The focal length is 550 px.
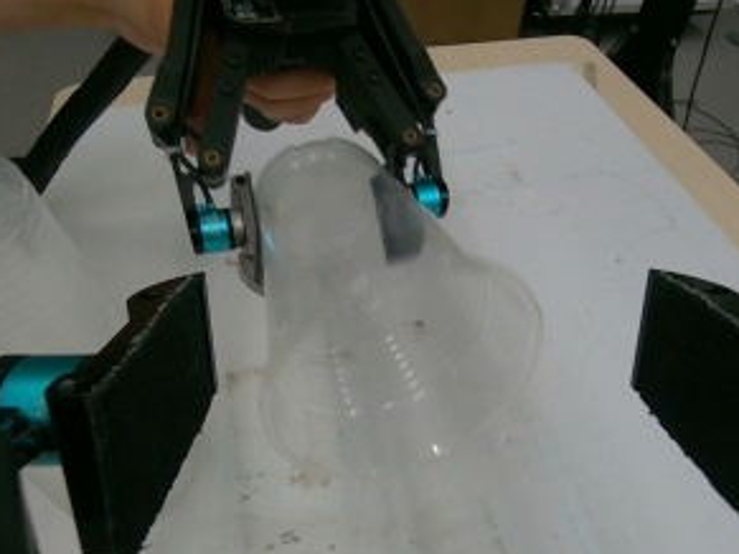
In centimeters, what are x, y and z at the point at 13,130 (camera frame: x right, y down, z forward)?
(-112.4, -46.2, 172.6)

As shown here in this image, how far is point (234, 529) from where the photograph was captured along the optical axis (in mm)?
266

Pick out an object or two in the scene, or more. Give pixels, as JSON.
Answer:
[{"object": "cup", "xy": [387, 318]}]

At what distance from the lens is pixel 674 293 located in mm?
90

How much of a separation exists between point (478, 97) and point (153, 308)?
50.0cm

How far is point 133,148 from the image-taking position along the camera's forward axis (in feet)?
1.549

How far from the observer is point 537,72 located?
0.564 m

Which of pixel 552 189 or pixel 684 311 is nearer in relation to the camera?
pixel 684 311

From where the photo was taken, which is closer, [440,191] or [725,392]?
[725,392]

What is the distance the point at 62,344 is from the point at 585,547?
0.805 feet

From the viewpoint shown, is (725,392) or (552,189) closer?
(725,392)

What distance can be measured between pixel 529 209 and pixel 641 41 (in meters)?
1.166

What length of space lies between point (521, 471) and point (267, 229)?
19.6cm

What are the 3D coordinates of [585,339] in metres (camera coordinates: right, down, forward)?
(0.135, 0.039, 0.344)

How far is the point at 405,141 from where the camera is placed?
0.201m

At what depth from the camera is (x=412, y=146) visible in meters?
0.201

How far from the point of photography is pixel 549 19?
1.882 meters

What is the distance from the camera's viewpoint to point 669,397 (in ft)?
0.303
